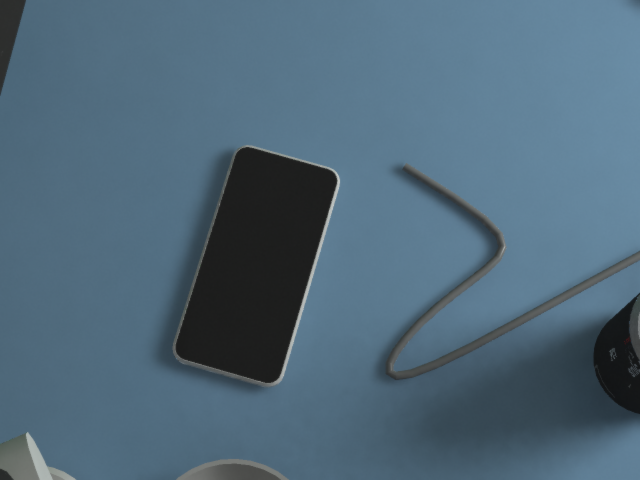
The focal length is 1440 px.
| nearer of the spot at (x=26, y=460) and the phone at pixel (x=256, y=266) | The spot at (x=26, y=460) |
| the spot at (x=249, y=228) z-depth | 38.7 in |
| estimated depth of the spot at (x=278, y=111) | 39.9 in |
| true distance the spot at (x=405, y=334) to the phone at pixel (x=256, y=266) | 4.4 in |
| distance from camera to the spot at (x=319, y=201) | 38.9 in |
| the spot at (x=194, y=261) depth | 38.7 in |
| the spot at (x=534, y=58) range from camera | 40.6 in |
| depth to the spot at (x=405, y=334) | 38.2 in |
